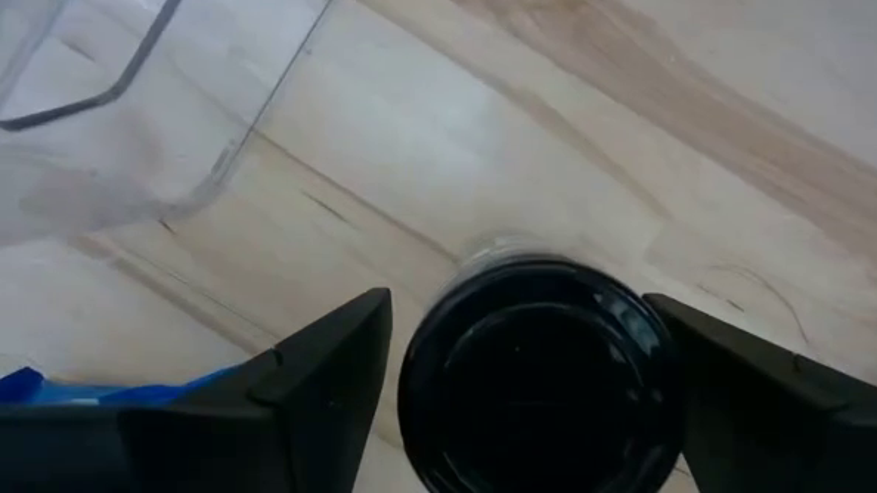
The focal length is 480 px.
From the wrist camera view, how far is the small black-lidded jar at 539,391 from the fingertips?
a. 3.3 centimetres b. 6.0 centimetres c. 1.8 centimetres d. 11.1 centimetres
a
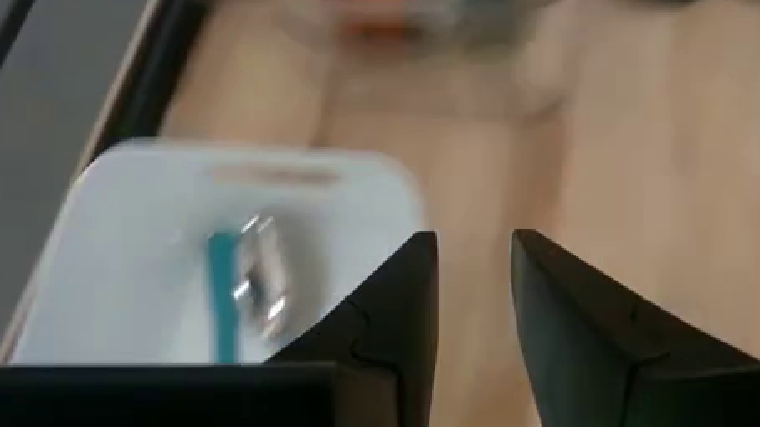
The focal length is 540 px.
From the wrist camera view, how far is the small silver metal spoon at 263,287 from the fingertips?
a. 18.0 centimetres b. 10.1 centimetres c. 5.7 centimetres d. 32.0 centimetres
a
